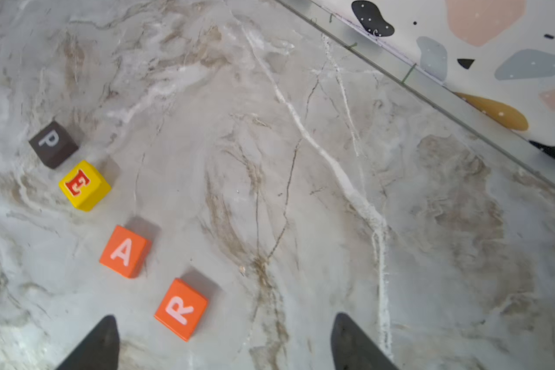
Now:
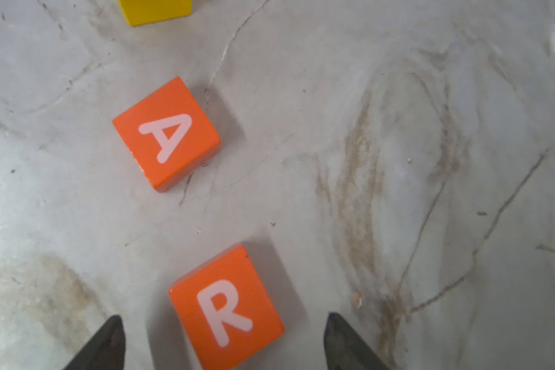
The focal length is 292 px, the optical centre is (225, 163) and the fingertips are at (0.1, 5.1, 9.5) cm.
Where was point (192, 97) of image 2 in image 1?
[126, 229]
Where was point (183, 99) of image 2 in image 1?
[123, 232]
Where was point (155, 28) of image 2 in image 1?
[98, 205]
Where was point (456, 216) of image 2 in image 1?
[269, 202]
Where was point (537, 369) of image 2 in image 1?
[333, 247]
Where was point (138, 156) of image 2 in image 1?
[116, 269]
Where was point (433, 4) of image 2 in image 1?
[217, 111]
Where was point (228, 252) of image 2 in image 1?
[172, 284]
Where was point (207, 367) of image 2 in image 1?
[183, 337]
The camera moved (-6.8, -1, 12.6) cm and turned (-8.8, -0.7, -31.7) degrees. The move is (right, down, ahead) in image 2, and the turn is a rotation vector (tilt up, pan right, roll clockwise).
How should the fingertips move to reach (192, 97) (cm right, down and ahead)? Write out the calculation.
Match in image 1: (126, 229)
Lens distortion: small, but non-square pixels can throw off triangulation
Depth ≈ 10.8 cm
Right of the camera ≈ -1.2 cm
Down from the camera ≈ -2.2 cm
Offset = (right, down, depth) - fingertips = (-1.2, -2.2, 10.8) - (0.1, 5.1, 9.5) = (-1.3, -7.3, 1.3) cm
Would the fingertips close on that exact spot? no
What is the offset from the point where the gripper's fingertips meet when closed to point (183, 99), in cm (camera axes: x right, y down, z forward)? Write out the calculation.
Match in image 1: (123, 232)
Lens distortion: small
Corrected for the turn = (123, 232) rotated by (8.8, 0.7, 31.7) degrees = (119, 126)
Disparity in x = 119 - 183 = -64 px
Pixels from centre = 119 - 225 = -106 px
Depth = (focal length * move right - pixels from centre * move ahead) / disparity = (292 * (-6.8) - (-106) * 12.6) / (-64) = (-1985.6 - (-1335.6)) / (-64) = -650 / (-64) = 10.2 cm
Right of the camera = (x - centre x) * depth / focal length = (183 - 225) * 10.2 / 292 = -1.5 cm
Down from the camera = (y - centre y) * depth / focal length = (99 - 163) * 10.2 / 292 = -2.2 cm
Offset = (right, down, depth) - fingertips = (-1.5, -2.2, 10.2) - (0.1, 5.1, 9.5) = (-1.6, -7.3, 0.7) cm
Would the fingertips close on that exact spot? no
